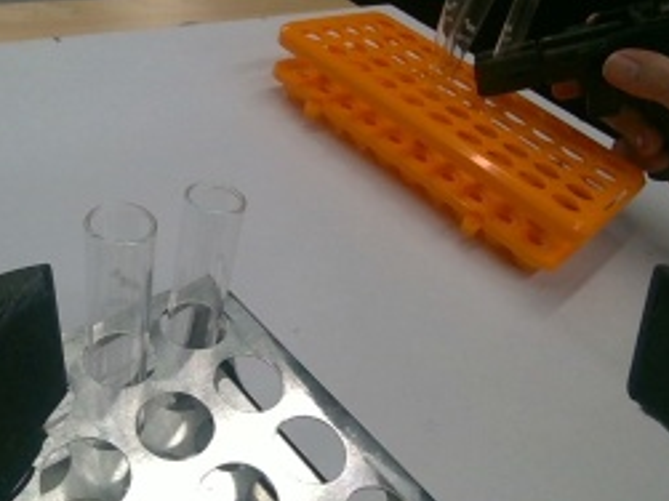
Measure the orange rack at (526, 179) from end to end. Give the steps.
True size: about 24.0 cm
Endpoints: (280, 31), (599, 230)
Size in pixels = sqrt((599 - 280)^2 + (230 - 31)^2) = 376 px
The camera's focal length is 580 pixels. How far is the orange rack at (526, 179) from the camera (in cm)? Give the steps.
Depth = focal length * true size / size in pixels = 580 * 24.0 / 376 = 37.0 cm
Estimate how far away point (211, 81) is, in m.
0.419
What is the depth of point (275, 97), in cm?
42.6
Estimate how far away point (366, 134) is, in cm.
38.2
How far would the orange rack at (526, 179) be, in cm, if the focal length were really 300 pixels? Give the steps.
Depth = focal length * true size / size in pixels = 300 * 24.0 / 376 = 19.1 cm
